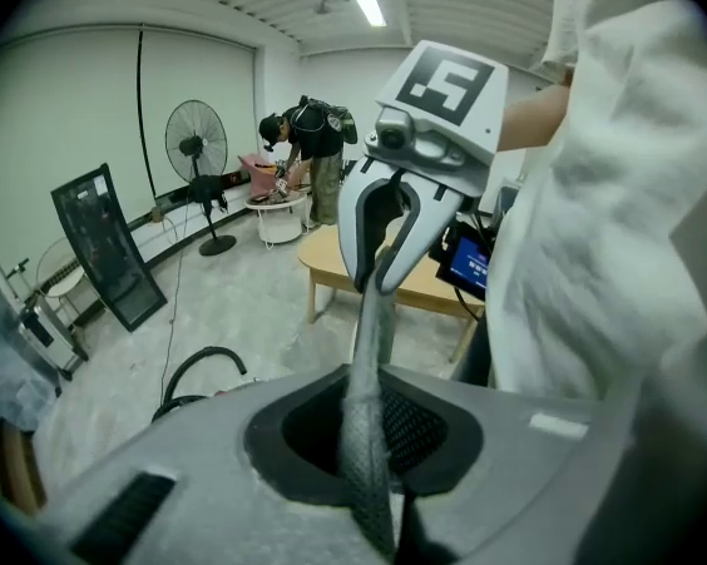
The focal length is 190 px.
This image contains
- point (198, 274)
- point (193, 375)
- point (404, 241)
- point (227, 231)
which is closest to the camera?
point (404, 241)

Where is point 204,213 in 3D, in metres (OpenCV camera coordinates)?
(-1.887, -0.847, 1.936)

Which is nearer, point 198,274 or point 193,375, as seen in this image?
point 193,375

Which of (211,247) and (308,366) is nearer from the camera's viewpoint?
(308,366)

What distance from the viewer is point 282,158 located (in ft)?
9.450

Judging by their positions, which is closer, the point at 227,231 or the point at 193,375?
the point at 193,375

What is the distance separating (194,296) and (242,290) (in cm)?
42.2

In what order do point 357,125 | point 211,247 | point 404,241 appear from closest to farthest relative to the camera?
point 404,241
point 211,247
point 357,125

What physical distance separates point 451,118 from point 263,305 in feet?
4.523

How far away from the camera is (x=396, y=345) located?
1.062 metres

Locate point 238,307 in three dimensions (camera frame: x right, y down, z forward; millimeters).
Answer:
(-806, 185, 1212)

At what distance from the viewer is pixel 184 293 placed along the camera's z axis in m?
1.262

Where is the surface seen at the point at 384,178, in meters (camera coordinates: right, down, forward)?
(0.025, -0.085, 0.140)

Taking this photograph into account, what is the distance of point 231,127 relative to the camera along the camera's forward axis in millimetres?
1929

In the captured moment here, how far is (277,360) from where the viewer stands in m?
0.952

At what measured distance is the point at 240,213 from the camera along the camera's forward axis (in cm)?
251.6

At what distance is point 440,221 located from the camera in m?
0.128

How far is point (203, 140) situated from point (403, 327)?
7.750 ft

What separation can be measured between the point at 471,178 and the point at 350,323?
111.6cm

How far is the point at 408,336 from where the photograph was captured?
110.4 centimetres

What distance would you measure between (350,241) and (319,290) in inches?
50.13

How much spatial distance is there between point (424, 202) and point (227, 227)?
9.340 ft

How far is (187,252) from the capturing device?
1.739 m
